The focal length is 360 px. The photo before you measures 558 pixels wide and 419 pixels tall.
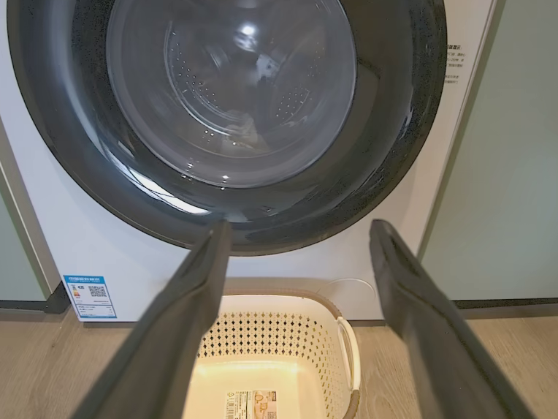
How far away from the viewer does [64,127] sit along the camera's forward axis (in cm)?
42.3

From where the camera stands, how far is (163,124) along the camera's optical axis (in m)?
0.471

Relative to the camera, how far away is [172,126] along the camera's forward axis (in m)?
0.472

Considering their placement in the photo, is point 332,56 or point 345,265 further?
point 345,265

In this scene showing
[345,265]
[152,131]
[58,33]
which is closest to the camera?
[58,33]

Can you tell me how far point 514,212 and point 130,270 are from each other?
2.040 feet

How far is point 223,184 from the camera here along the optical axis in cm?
49.8

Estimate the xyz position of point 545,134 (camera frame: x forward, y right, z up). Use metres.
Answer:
(0.457, 0.367, 0.102)

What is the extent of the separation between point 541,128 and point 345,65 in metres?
0.292

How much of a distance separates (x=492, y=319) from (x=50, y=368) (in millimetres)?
843

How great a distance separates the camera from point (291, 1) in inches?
14.58

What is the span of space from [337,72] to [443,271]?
15.86 inches

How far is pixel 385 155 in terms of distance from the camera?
0.427m

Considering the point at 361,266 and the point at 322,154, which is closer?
the point at 322,154

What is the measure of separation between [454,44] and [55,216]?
1.926 feet

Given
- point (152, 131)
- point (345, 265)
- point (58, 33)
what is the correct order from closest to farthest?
point (58, 33)
point (152, 131)
point (345, 265)

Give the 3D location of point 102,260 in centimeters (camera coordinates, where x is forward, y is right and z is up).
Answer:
(59.0, -27.9, -8.1)

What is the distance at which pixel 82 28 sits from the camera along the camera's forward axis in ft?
1.241

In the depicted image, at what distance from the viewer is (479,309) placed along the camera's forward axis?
729 mm

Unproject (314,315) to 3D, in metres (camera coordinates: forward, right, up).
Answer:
(0.587, 0.058, -0.170)

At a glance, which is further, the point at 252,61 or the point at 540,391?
the point at 540,391

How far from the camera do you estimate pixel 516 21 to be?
0.370 m

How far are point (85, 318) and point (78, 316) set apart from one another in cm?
1.2
